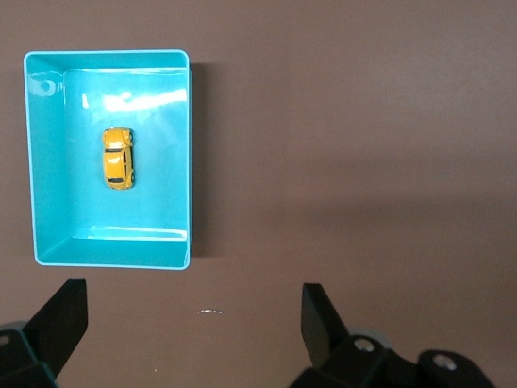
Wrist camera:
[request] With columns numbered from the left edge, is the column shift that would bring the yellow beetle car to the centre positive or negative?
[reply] positive
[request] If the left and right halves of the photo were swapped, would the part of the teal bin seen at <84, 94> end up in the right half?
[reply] yes
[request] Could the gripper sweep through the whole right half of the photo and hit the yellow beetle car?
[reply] no
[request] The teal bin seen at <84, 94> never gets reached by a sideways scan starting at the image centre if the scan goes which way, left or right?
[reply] right
